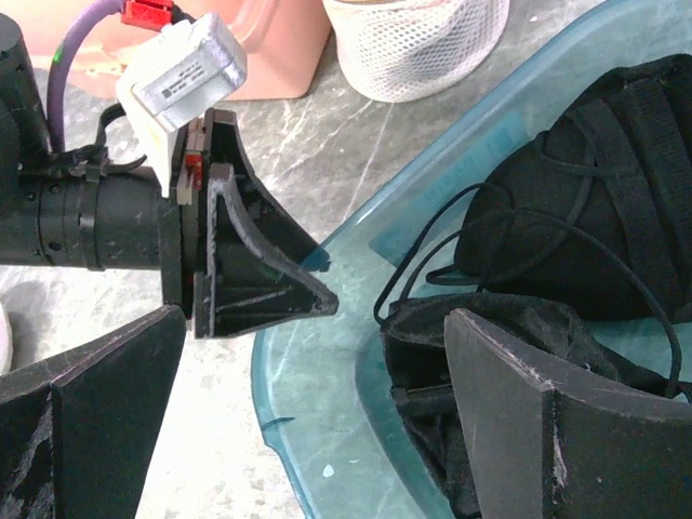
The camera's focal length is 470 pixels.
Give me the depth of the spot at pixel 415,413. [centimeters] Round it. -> 28 centimeters
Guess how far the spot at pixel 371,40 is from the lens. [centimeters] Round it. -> 35 centimeters
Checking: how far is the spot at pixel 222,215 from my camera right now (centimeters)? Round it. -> 21 centimeters
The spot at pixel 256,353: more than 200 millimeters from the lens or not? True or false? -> true
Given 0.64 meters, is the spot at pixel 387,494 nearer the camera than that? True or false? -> true
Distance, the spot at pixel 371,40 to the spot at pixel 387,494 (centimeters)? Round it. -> 33 centimeters
